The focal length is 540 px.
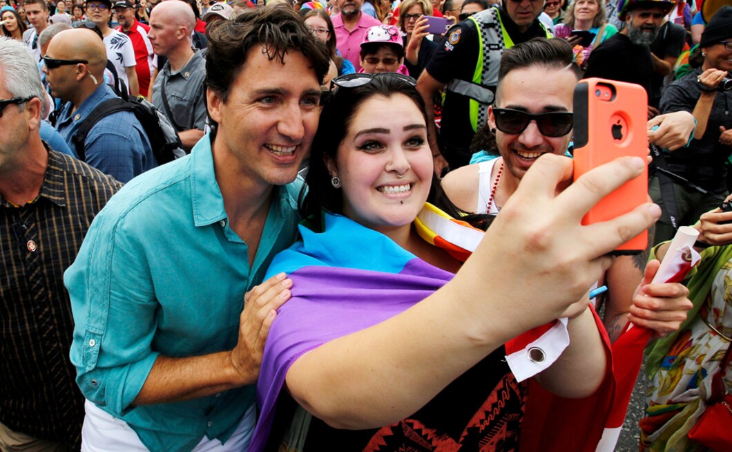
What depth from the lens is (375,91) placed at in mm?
1750

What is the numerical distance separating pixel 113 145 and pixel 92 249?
1632mm

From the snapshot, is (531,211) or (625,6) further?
(625,6)

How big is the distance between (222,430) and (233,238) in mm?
667

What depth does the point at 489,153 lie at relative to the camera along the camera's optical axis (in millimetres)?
2783

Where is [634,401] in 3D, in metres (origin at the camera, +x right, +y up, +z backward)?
(1.78, -1.16, -3.60)

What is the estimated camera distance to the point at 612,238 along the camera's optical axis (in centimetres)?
72

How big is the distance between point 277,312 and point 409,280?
1.16ft

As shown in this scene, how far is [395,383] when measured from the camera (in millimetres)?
882

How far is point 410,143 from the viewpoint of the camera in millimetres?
1748

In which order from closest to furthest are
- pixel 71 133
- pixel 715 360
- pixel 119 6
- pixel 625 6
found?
pixel 715 360, pixel 71 133, pixel 625 6, pixel 119 6

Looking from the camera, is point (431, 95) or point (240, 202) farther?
point (431, 95)

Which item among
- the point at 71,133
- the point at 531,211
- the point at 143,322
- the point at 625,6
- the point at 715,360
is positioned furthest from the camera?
the point at 625,6

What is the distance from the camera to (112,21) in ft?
34.9

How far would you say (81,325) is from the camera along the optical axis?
5.09ft

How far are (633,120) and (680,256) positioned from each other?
0.84 meters

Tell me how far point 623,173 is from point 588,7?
6.98m

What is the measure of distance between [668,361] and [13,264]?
2.69 m

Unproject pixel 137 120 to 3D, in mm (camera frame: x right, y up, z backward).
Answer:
(-1348, 622, -3213)

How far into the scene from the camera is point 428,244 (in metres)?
1.90

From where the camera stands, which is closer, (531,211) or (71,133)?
(531,211)

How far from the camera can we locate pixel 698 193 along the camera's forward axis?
4027 mm

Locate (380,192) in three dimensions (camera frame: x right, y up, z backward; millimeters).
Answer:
(46, 103, -1677)
